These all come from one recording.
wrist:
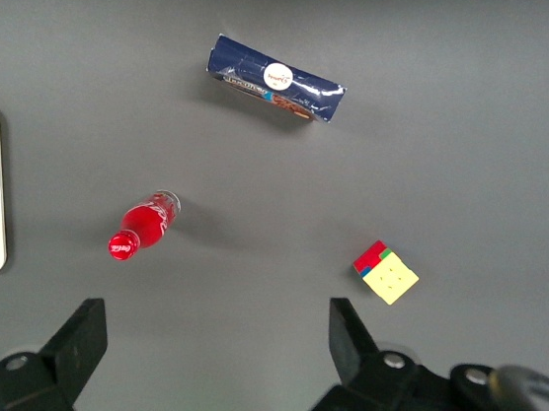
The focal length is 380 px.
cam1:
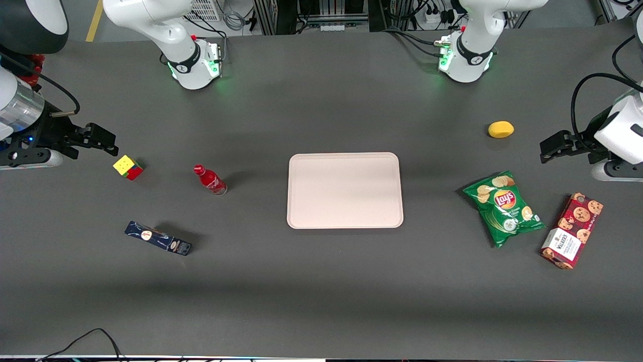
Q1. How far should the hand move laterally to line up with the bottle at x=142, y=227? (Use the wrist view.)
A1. Left: 10.2 cm

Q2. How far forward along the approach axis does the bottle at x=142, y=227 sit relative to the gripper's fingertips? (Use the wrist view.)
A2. 28.2 cm

